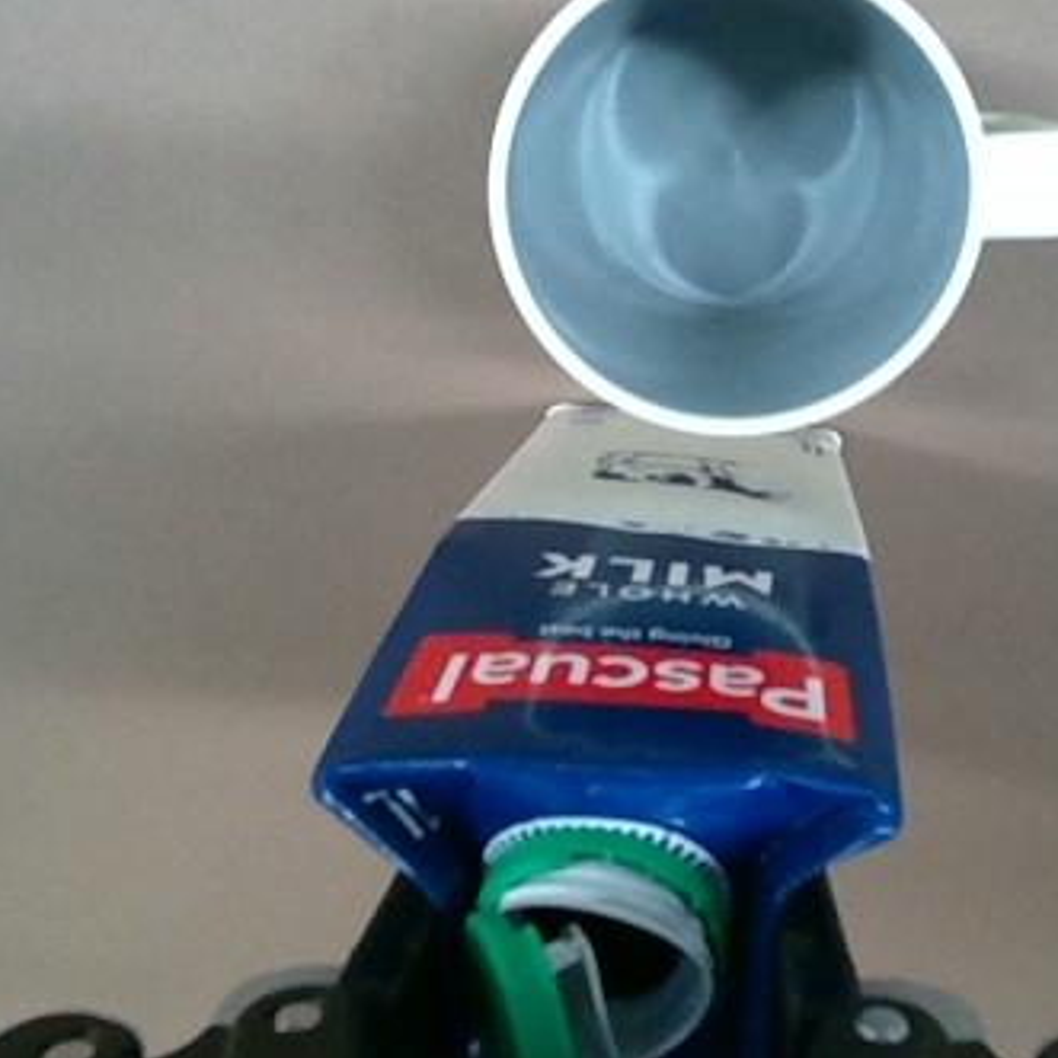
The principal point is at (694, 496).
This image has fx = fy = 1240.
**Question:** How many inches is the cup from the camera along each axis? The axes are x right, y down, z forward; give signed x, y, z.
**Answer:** 0.4, -2.9, 11.5

